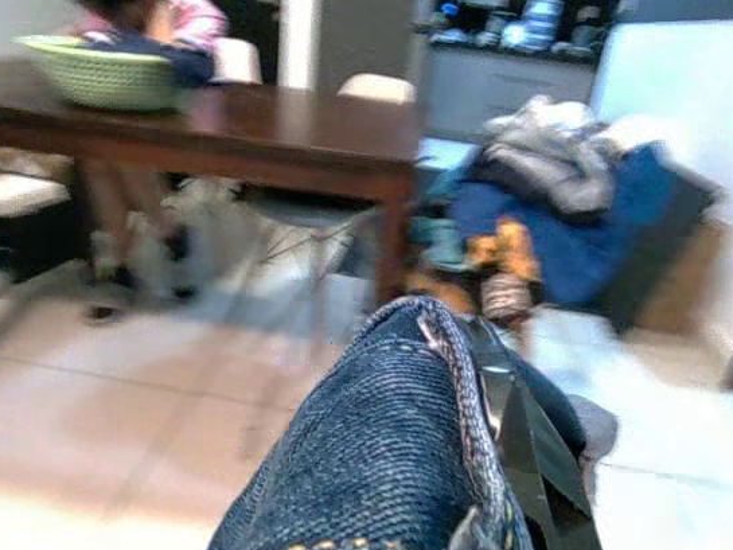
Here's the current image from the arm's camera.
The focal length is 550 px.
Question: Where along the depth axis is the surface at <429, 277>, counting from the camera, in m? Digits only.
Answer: 0.955

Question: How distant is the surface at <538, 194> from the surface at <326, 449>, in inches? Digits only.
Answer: 35.3

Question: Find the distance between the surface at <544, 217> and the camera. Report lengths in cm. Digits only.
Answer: 90.1

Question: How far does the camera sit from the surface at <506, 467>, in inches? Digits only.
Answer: 2.7

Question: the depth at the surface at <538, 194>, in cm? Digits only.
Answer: 89.9

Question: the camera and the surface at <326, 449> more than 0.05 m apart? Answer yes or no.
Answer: Yes.

